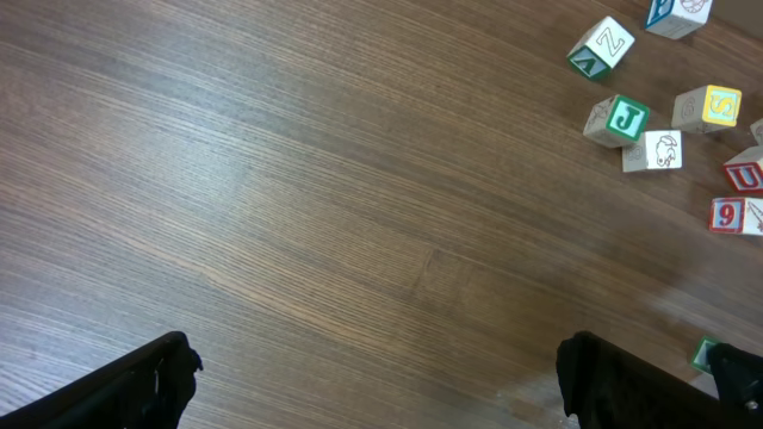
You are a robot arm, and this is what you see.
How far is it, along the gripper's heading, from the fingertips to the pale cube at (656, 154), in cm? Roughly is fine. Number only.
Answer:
23
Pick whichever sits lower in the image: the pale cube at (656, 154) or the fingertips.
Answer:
the fingertips
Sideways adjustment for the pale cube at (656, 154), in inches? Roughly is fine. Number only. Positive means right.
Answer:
9
